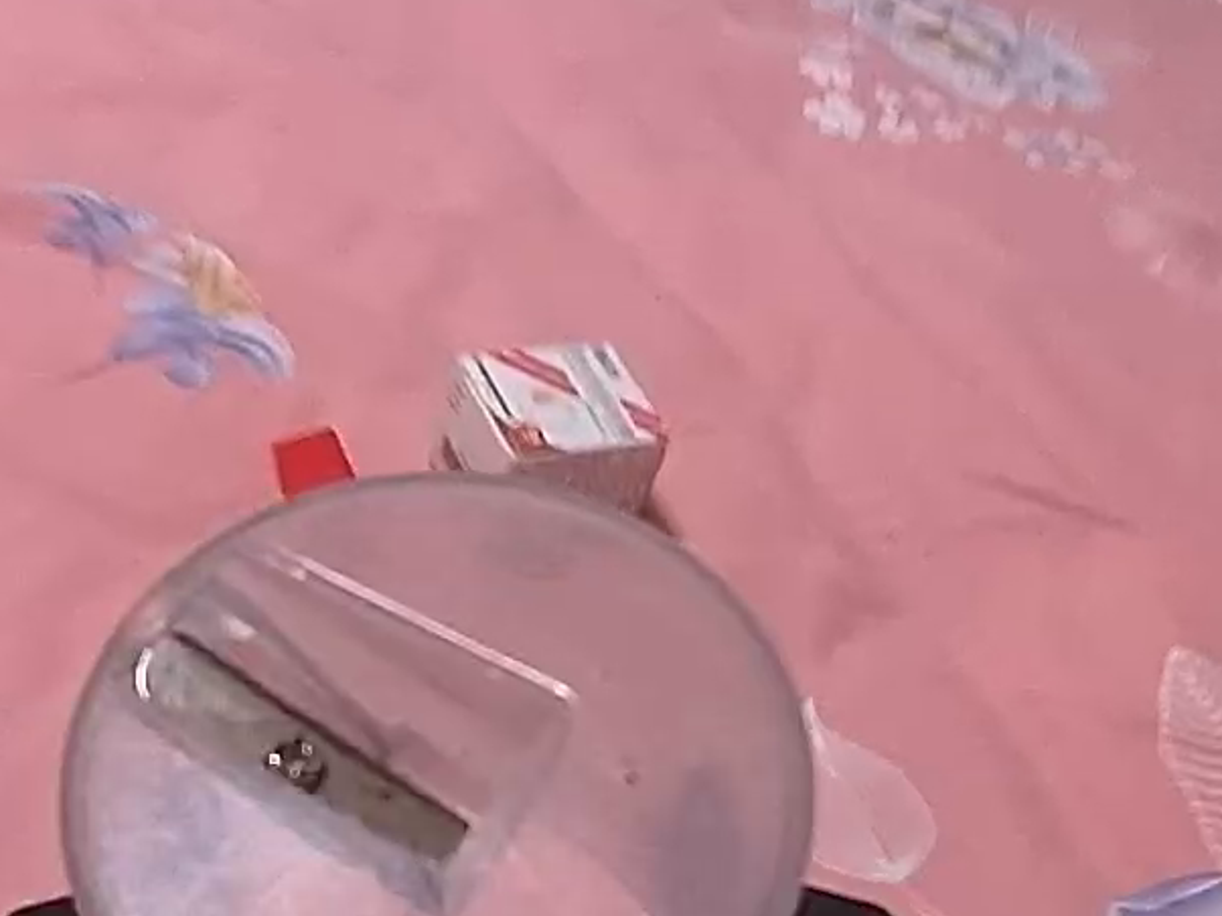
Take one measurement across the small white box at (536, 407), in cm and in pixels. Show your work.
True size ≈ 6.6 cm
Edge pixels: (451, 387), (666, 439)
Apparent size = sqrt((666 - 451)^2 + (439 - 387)^2) = 221 px
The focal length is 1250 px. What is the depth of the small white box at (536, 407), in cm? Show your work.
Depth = focal length * true size / apparent size = 1250 * 6.6 / 221 = 37.3 cm
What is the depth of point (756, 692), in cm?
8.7
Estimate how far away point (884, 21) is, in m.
0.758
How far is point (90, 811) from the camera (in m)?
0.083
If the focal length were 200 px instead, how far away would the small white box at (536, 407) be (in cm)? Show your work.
Depth = focal length * true size / apparent size = 200 * 6.6 / 221 = 6.0 cm
